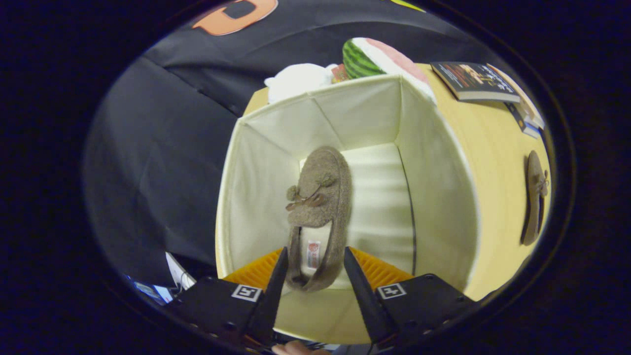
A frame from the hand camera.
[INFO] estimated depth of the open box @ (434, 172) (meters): 0.116
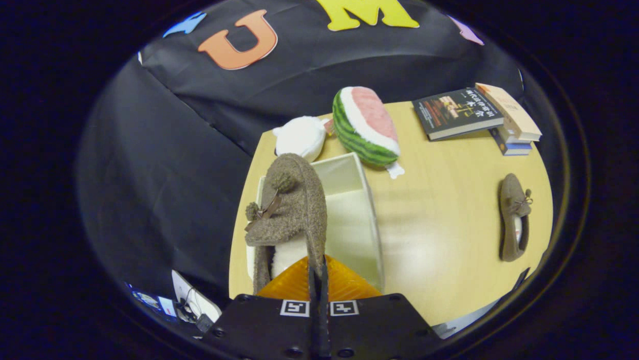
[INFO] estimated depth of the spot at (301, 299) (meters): 0.070
